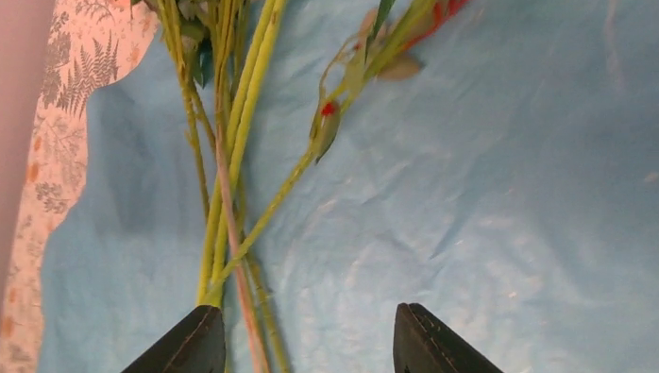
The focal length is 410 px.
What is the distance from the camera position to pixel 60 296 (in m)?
0.43

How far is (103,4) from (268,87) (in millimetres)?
321

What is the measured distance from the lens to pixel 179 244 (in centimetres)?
31.5

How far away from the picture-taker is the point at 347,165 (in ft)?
0.77

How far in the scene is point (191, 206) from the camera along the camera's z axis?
12.25 inches

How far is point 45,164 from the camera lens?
49.8 centimetres

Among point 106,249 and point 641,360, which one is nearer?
point 641,360

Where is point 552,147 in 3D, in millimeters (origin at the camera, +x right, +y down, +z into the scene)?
(95, -16, 177)

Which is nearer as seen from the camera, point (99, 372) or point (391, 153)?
point (391, 153)

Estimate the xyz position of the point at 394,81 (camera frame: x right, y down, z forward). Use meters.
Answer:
(0.035, -0.057, 0.224)

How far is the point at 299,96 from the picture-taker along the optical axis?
0.26 m

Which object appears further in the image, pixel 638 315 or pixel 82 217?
pixel 82 217

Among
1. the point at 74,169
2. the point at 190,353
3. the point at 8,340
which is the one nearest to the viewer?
the point at 190,353

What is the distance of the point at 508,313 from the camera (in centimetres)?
17.8

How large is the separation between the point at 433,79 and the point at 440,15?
32mm

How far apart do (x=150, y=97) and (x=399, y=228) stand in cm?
27.6

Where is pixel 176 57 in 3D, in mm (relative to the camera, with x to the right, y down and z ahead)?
(-106, -90, 273)

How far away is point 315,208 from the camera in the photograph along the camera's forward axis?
0.24m

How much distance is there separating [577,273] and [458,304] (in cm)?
5.0

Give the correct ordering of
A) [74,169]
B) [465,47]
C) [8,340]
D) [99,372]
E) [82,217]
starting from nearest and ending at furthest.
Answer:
[465,47]
[99,372]
[82,217]
[74,169]
[8,340]

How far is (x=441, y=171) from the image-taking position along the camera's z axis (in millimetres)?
203

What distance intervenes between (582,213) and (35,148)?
62.4cm

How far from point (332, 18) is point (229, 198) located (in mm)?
131
